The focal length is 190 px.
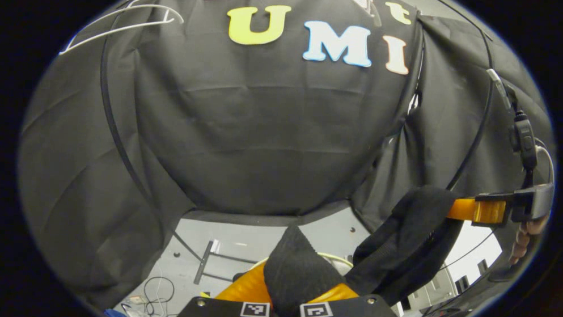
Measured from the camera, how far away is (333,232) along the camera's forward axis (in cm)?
99.7

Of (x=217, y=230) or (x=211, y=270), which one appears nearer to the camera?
(x=211, y=270)

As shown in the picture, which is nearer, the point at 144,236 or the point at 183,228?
the point at 144,236

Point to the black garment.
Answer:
(405, 234)

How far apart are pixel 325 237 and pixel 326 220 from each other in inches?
5.60

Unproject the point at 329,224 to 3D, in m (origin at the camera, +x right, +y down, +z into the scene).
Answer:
(0.305, 0.475, 1.060)

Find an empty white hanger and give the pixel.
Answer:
(122, 21)

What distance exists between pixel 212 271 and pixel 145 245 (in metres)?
0.406

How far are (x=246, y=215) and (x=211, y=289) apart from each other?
598mm

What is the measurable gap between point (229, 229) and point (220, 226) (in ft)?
0.223

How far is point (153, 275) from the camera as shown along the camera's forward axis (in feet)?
1.955

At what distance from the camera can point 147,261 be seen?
0.630m

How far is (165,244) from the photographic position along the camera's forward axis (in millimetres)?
807

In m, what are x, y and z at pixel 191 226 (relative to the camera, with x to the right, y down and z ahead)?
(-0.586, 0.486, 0.987)

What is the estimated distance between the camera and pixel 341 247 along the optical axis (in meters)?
0.897

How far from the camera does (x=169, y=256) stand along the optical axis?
0.747m

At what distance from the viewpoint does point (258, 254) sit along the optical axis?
2.850 ft

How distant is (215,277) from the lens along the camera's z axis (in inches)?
27.07
